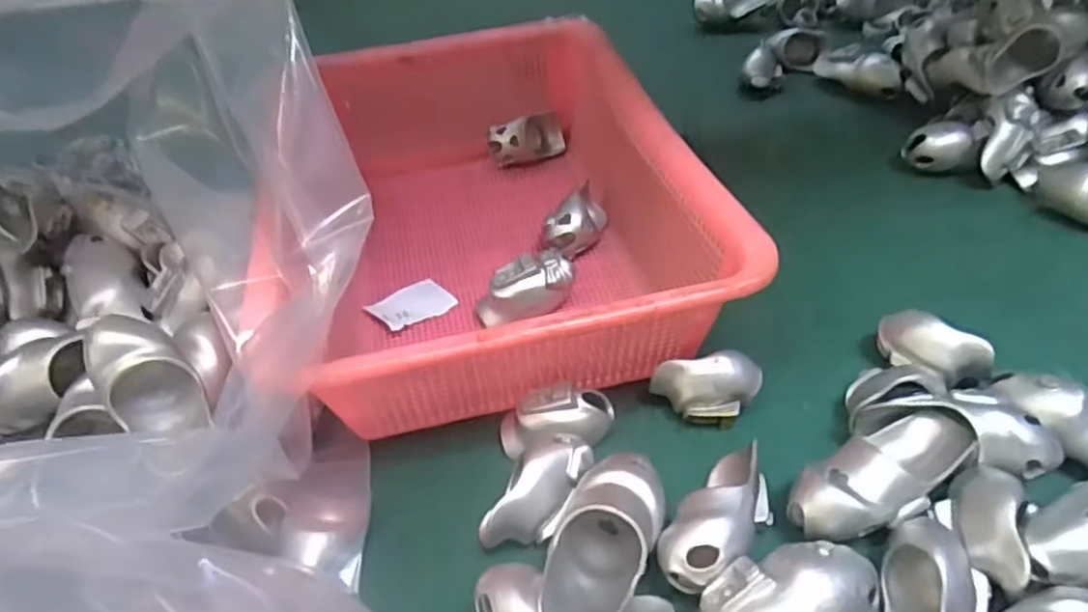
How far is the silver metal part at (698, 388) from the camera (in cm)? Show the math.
Endpoints: (648, 388), (761, 388)
Physical span ≈ 6.0 cm
Span in the image = 761 − 648 = 113 px
Focal length ≈ 700 px
Depth = focal length × physical span / span in the image = 700 × 6.0 / 113 = 37.2 cm
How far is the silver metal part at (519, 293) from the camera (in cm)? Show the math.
Endpoints: (477, 302), (574, 278)
Physical span ≈ 6.3 cm
Span in the image = √((574 − 477)² + (302 − 278)²) = 100 px
Depth = focal length × physical span / span in the image = 700 × 6.3 / 100 = 44.1 cm
